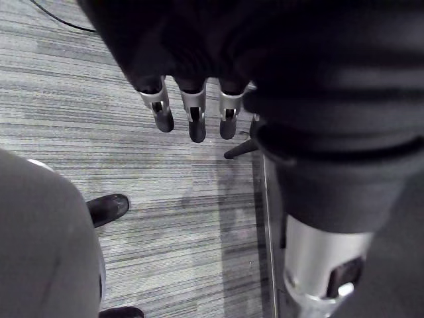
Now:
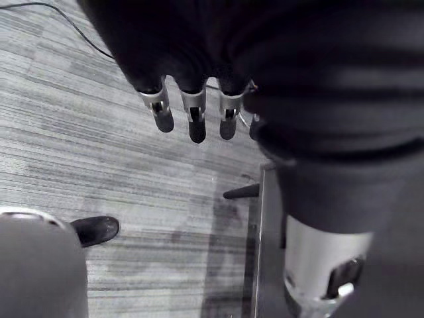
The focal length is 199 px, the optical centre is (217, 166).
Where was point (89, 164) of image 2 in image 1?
[83, 147]
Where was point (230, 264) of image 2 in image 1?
[241, 218]
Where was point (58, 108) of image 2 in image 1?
[37, 95]
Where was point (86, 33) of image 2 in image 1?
[46, 6]
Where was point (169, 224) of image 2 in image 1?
[177, 191]
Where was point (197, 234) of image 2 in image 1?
[205, 197]
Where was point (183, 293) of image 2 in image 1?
[203, 251]
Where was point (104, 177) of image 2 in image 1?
[101, 157]
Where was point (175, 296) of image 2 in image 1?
[196, 254]
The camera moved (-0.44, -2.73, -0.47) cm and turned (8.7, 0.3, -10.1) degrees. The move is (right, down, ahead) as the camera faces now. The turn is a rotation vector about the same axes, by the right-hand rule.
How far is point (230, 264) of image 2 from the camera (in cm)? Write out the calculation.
Match in image 1: (241, 218)
Lens distortion: small
With the camera's turn undone = (241, 218) rotated by (-8.7, -0.3, 10.1) degrees = (228, 255)
Disparity in y = 255 − 264 = -9 px, too small to triangulate
Estimated depth ≈ 65.7 cm
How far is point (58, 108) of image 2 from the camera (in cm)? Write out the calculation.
Match in image 1: (37, 95)
Lens distortion: small
With the camera's turn undone = (37, 95) rotated by (-8.7, -0.3, 10.1) degrees = (56, 99)
Disparity in y = 99 − 108 = -9 px, too small to triangulate
Estimated depth ≈ 51.6 cm
